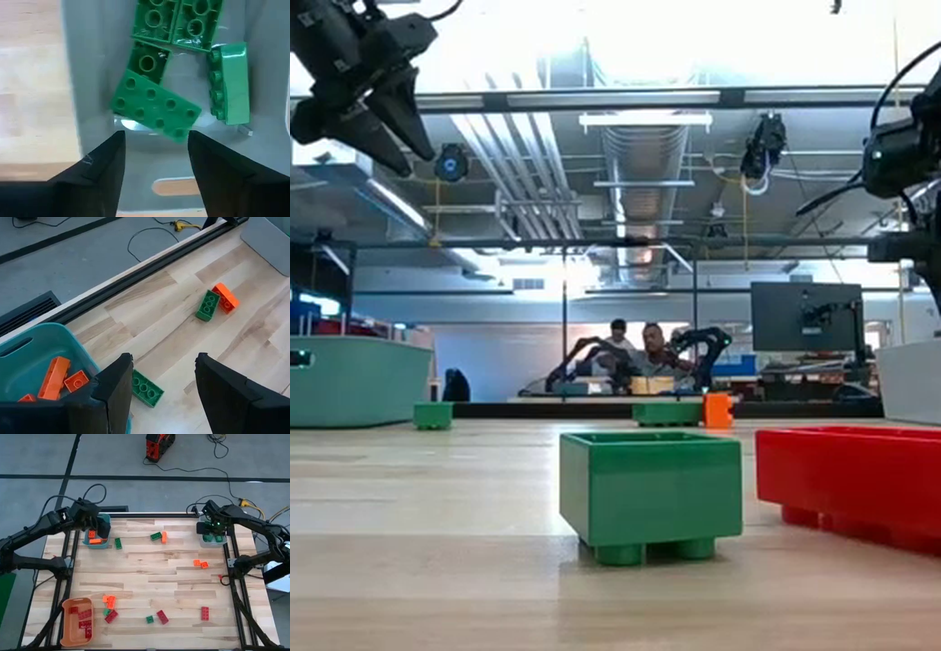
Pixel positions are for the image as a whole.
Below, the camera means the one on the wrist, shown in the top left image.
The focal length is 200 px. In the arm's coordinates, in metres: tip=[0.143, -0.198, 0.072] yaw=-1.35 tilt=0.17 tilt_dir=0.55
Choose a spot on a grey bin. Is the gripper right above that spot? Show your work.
Grey bin: at (289, 150)
Going straight down, the gripper lands at: (160, 123)
Error right in the picture ≈ 0.091 m
Error up in the picture ≈ -0.018 m
Picture right, in the arm's axes = (cos(yaw), sin(yaw)) = (cos(-1.35), sin(-1.35)) = (0.219, -0.976)
Picture up, in the arm's axes = (-sin(yaw), cos(yaw)) = (0.976, 0.219)
Move = error right × picture right + error up × picture up = 0.091 × (0.219, -0.976) + (-0.018) × (0.976, 0.219) = (0.002, -0.093) m
New position = tip + move = (0.143, -0.198) + (0.002, -0.093) = (0.145, -0.291) m
Length of the move = √(0.002² + (-0.093)²) = 0.093 m
Lined up (within 0.02 m)? 0.093 ≥ 0.02, so no
